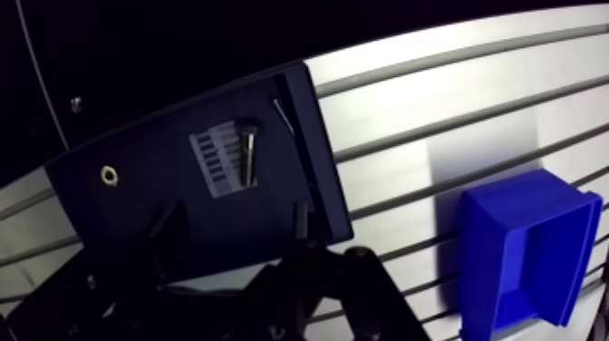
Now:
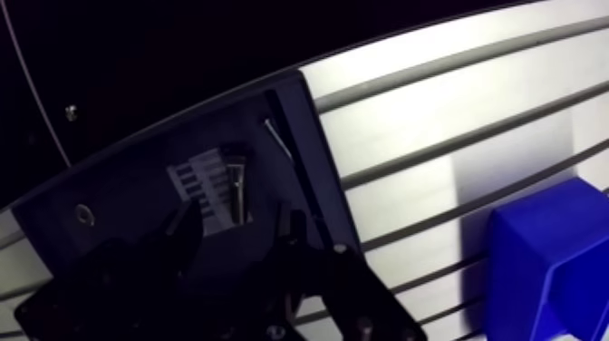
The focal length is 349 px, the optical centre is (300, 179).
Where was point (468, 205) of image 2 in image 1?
[441, 185]
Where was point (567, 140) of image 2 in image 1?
[532, 135]
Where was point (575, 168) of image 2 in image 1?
[540, 160]
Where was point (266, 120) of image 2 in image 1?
[275, 99]
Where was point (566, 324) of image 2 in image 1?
[534, 306]
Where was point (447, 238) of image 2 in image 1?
[423, 214]
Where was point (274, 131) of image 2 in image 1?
[280, 110]
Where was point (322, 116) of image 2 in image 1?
[320, 100]
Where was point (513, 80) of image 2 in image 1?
[481, 79]
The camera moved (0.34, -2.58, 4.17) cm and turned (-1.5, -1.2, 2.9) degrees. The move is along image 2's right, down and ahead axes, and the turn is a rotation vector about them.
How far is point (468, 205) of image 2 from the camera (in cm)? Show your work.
Match in image 1: (441, 185)
Lens distortion: too large to triangulate
Estimated depth ≈ 22.4 cm
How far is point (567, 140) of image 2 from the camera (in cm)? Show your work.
Match in image 1: (532, 135)
Lens distortion: too large to triangulate
Estimated depth ≈ 20.1 cm
